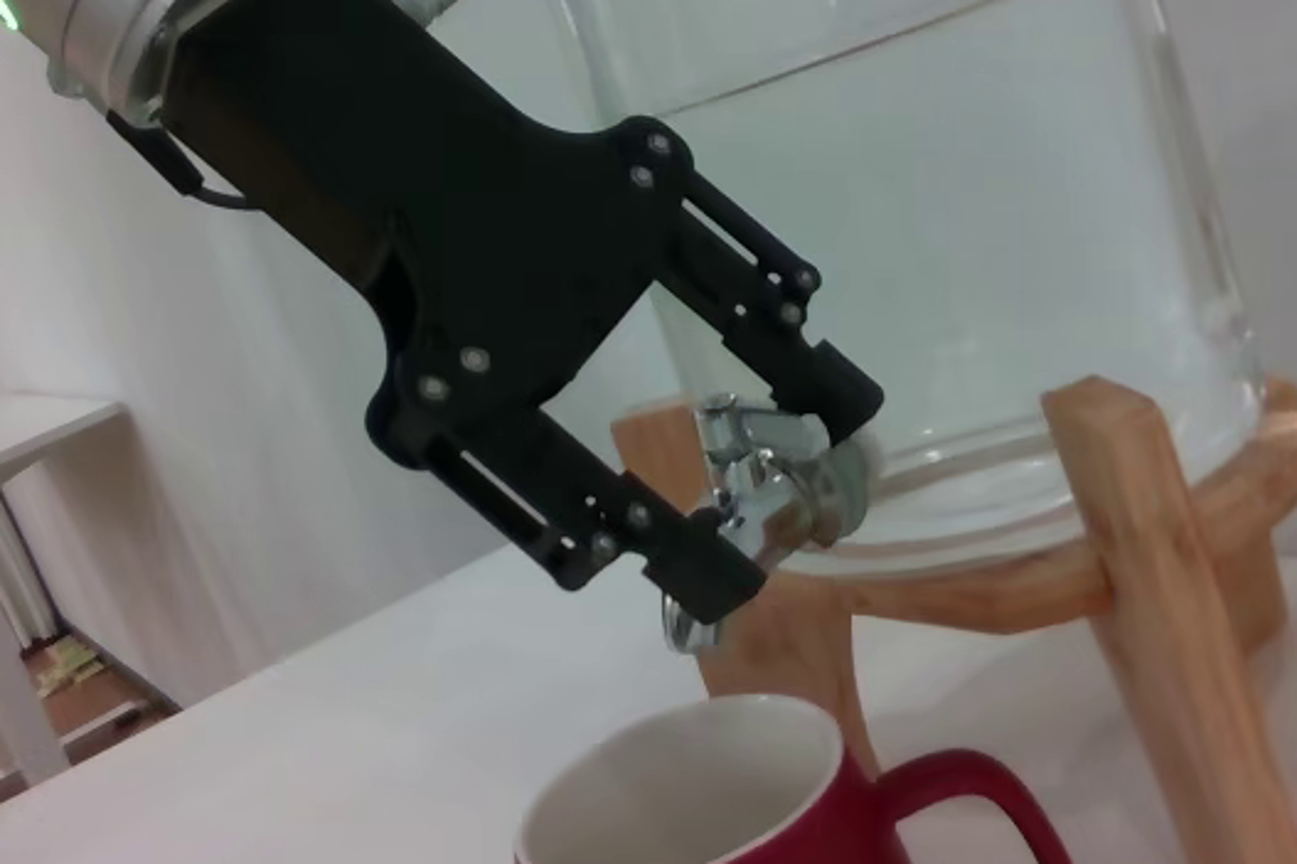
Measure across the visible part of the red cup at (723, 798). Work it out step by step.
Physical size ~ 12.5 cm
Edges: (540, 798), (1032, 798)
Size in the image = 1032 - 540 = 492 px
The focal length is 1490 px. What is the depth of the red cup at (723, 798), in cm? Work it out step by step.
Distance from the camera = focal length * physical size / size in the image = 1490 * 12.5 / 492 = 37.9 cm
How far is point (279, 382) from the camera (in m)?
1.408
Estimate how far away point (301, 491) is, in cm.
147.2
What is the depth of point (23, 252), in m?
2.072
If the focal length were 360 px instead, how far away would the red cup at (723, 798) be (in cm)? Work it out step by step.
Distance from the camera = focal length * physical size / size in the image = 360 * 12.5 / 492 = 9.1 cm
